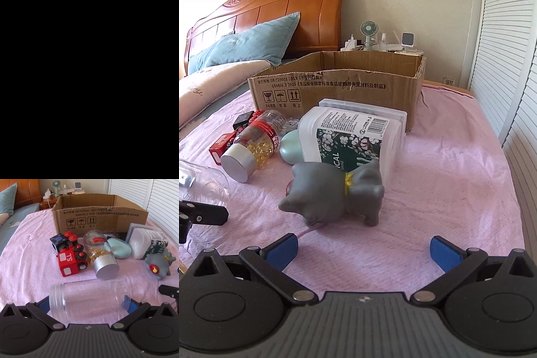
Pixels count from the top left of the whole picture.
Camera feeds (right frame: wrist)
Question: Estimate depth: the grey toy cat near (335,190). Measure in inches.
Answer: Approximately 5.7 inches.

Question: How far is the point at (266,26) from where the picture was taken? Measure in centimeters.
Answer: Approximately 89.2 centimeters.

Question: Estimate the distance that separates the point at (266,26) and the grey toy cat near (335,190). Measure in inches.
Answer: My estimate is 51.7 inches.

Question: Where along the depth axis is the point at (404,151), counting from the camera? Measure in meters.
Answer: 0.237 meters, roughly.

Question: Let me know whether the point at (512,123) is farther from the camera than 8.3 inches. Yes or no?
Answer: yes

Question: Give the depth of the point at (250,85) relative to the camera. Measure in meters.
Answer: The point at (250,85) sits about 0.267 meters away.

